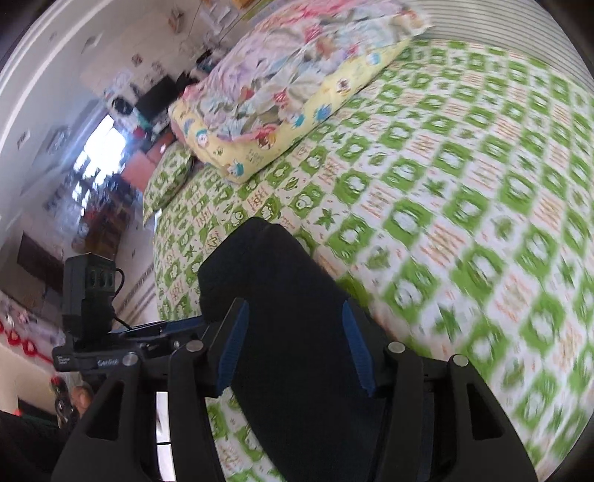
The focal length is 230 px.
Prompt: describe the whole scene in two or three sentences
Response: The view is tilted, with black gripper fingers with blue pads in the foreground by a dark garment on a bed. Folded floral and yellow printed bedding sits toward the far end of the bed. Behind it is a cluttered room with a bright window or doorway.

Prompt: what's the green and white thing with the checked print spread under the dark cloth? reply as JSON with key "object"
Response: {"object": "bedsheet"}

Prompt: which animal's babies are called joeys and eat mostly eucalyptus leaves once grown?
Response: The koala

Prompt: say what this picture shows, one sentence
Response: A gripper's wrist camera looks at a dark piece of fabric lying on a bed with a patterned sheet, with a cluttered room behind it.

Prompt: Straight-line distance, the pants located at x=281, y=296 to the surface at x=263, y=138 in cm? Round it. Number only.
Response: 24

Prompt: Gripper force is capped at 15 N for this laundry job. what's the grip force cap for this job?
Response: The grip force is capped at 15 N.

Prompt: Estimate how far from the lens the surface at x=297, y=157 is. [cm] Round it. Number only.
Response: 34

